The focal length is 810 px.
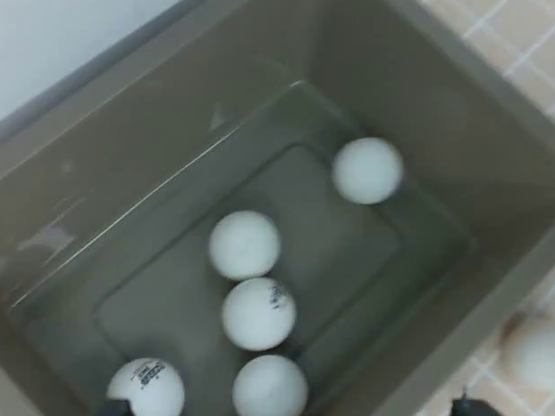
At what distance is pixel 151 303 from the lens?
0.454 metres

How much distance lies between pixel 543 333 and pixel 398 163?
127mm

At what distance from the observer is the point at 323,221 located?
490mm

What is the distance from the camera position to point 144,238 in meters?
0.472

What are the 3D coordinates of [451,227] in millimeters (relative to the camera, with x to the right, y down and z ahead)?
(108, 12, 501)

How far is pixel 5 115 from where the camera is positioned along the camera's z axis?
0.410 m

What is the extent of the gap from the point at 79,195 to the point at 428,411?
22.7 centimetres

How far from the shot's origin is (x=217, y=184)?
49.2cm

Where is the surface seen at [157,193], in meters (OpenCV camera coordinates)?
(-0.072, -0.009, 0.486)

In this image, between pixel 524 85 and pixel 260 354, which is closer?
pixel 260 354

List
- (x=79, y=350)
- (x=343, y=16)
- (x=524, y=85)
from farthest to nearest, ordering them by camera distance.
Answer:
(x=524, y=85)
(x=343, y=16)
(x=79, y=350)

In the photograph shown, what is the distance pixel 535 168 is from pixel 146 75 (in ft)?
0.695

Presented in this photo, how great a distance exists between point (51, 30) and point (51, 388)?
175mm

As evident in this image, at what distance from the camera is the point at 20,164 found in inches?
15.02

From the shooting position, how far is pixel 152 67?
1.355 ft

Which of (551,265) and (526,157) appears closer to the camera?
(551,265)

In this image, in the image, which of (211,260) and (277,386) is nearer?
(277,386)

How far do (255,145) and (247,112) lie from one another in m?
0.022

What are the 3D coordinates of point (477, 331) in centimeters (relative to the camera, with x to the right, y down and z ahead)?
(9.5, 5.9, 37.9)

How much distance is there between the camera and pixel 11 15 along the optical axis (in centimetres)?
35.7

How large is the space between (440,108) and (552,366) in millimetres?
156

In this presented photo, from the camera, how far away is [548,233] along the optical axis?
1.325 ft

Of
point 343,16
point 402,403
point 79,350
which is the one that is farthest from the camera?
point 343,16
